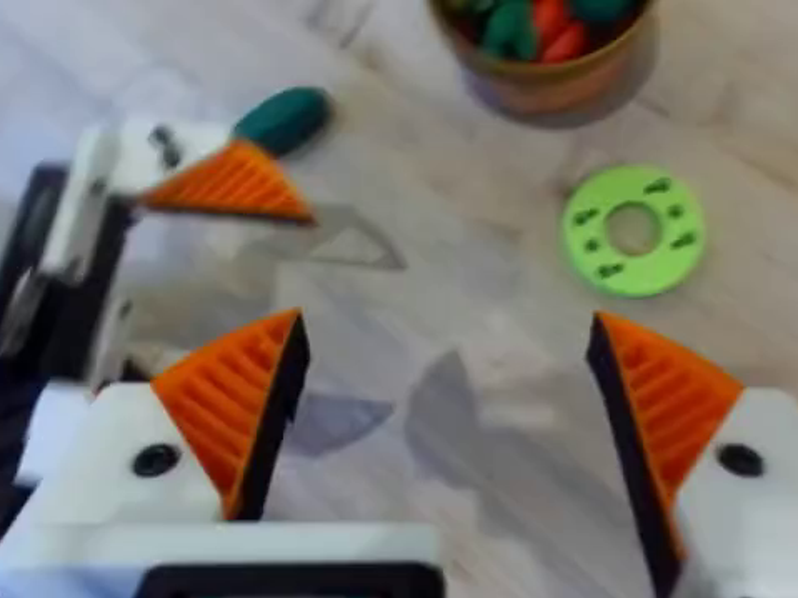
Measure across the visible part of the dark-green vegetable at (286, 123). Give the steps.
True span ~ 4.0 cm
Opposite edges: (268, 99), (303, 145)
Span in pixels = sqrt((303 - 268)**2 + (145 - 99)**2) = 58 px
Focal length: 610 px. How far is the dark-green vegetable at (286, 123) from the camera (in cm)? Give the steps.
Distance from the camera = focal length * true span / span in pixels = 610 * 4.0 / 58 = 42.1 cm
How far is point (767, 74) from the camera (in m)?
0.416
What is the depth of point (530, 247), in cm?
42.5
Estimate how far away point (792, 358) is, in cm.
39.1
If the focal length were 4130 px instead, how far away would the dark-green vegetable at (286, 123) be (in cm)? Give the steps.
Distance from the camera = focal length * true span / span in pixels = 4130 * 4.0 / 58 = 284.8 cm
